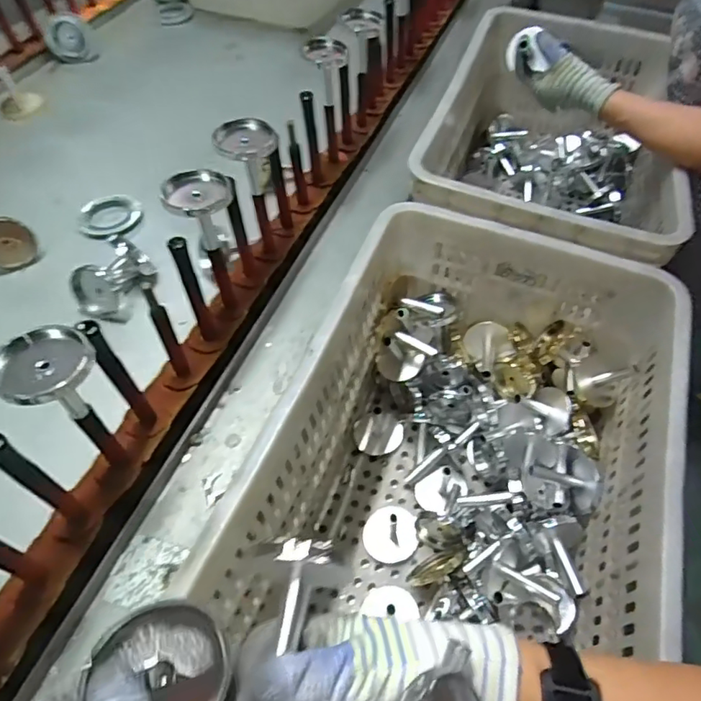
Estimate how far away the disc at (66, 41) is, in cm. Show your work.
Endpoints: (69, 13), (69, 63)
Physical size ≈ 10.0 cm
Size in the image = 63 - 13 = 50 px
Focal length ≈ 530 px
Distance from the camera = focal length × physical size / size in the image = 530 × 10.0 / 50 = 106.0 cm
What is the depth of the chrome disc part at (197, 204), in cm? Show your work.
Endpoints: (207, 169), (207, 251)
Physical size ≈ 8.4 cm
Size in the image = 251 - 169 = 82 px
Distance from the camera = focal length × physical size / size in the image = 530 × 8.4 / 82 = 54.3 cm
